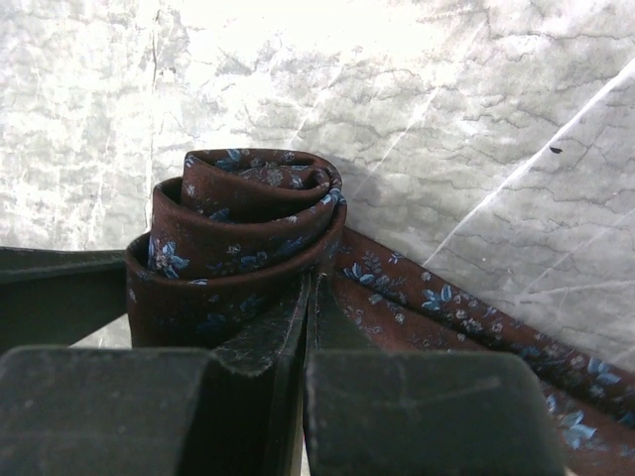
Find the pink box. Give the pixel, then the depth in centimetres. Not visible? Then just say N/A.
N/A
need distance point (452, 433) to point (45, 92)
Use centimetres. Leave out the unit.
25.5
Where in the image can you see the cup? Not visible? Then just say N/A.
N/A
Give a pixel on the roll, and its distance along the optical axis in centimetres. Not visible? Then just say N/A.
(238, 217), 11.8 cm
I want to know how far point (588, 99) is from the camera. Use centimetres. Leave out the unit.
12.1
